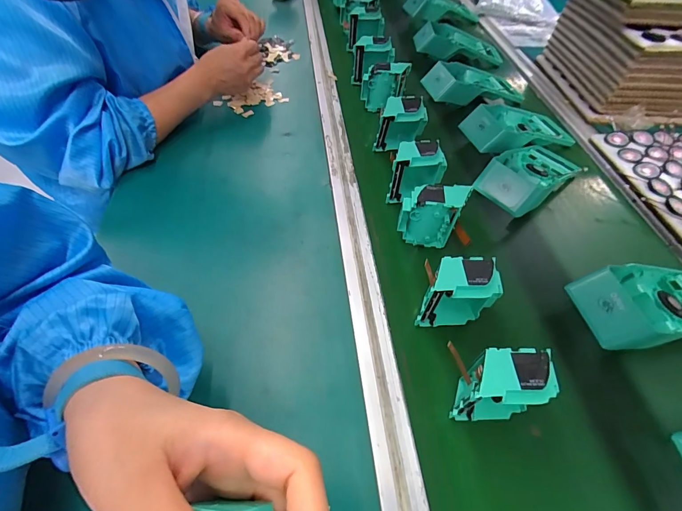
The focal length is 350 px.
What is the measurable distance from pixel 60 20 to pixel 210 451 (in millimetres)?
501

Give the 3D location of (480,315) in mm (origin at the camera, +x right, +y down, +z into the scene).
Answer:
(156, 67, 386)

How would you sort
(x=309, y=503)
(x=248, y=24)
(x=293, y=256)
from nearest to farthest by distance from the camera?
(x=309, y=503), (x=293, y=256), (x=248, y=24)

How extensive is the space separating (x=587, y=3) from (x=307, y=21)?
0.581 meters

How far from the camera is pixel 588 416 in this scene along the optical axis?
32.3 cm

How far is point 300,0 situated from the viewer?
88.0 centimetres

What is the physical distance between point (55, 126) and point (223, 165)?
0.676ft

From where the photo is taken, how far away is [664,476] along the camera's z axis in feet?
0.984

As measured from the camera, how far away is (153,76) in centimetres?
53.2

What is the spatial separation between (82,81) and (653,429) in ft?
2.368

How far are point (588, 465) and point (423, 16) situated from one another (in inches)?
37.15

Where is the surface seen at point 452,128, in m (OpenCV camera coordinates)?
(0.202, -0.231, 0.628)

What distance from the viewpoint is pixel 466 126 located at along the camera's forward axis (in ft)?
1.826

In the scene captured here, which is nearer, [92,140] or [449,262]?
[449,262]

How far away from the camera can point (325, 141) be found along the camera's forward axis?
1.814ft

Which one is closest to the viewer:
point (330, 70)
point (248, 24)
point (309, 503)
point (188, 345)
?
point (309, 503)

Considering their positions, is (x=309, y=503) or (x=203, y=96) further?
(x=203, y=96)

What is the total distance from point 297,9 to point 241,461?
1003 millimetres

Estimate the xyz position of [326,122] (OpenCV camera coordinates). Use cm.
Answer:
(-2.5, -22.3, 58.2)

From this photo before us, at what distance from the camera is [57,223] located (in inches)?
11.05

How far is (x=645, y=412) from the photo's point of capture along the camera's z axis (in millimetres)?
327

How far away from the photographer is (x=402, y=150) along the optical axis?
0.453m
